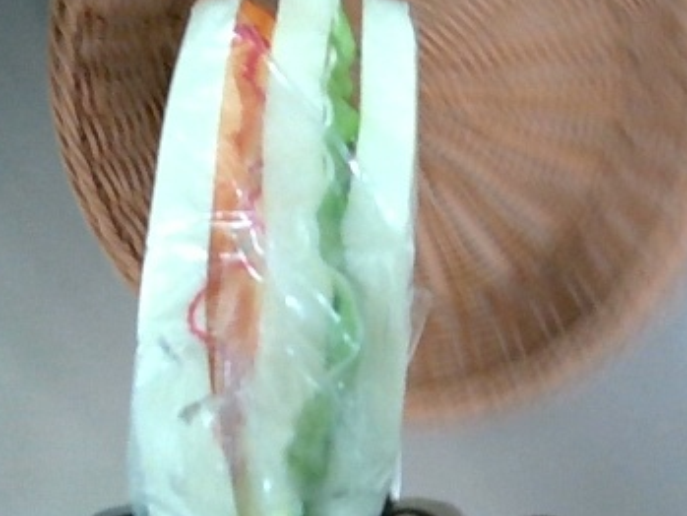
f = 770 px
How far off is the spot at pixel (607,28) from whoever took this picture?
About 31.7cm
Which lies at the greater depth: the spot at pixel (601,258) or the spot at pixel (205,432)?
The spot at pixel (601,258)
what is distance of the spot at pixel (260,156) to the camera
About 11.8cm
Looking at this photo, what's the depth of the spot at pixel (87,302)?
About 45.7cm
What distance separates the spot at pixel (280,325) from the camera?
About 11.1cm
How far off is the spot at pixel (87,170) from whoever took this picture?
About 36.0cm
